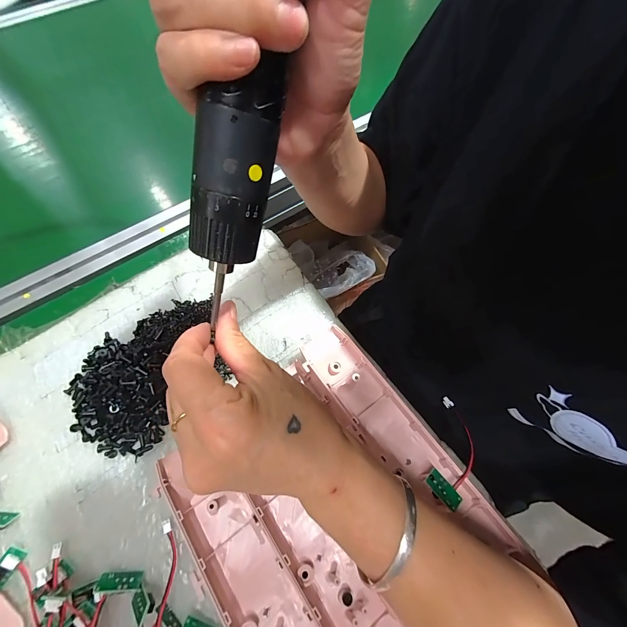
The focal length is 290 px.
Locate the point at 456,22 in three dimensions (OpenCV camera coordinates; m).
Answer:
(0.087, -0.177, 0.178)

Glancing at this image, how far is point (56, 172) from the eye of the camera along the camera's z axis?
554 mm

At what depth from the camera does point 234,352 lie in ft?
0.544

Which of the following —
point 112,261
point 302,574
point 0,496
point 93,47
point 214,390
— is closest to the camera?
point 214,390

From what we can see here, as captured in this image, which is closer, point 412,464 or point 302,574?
point 302,574

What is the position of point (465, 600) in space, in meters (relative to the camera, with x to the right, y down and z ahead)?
(0.074, 0.141, 0.143)

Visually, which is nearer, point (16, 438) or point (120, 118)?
point (16, 438)

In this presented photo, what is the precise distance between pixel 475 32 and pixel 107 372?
14.80 inches

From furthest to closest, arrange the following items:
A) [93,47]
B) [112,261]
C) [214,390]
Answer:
[93,47], [112,261], [214,390]

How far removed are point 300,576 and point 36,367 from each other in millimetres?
315

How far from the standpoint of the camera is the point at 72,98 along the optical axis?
1.672 feet

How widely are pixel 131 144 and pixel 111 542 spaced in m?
0.675

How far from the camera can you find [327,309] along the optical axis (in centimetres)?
32.6

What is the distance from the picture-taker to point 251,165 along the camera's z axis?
0.397 ft

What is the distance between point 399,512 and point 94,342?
0.324 metres

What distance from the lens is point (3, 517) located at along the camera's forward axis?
241 millimetres

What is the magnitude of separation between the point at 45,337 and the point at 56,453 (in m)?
0.124

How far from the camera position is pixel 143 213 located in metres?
0.665

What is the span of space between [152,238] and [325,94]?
317 mm

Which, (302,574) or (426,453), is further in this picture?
(426,453)

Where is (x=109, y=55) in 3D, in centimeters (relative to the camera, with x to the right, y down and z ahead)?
(-38.5, -48.8, 55.2)

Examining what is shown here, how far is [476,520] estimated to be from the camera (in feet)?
0.785

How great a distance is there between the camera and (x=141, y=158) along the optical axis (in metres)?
0.621
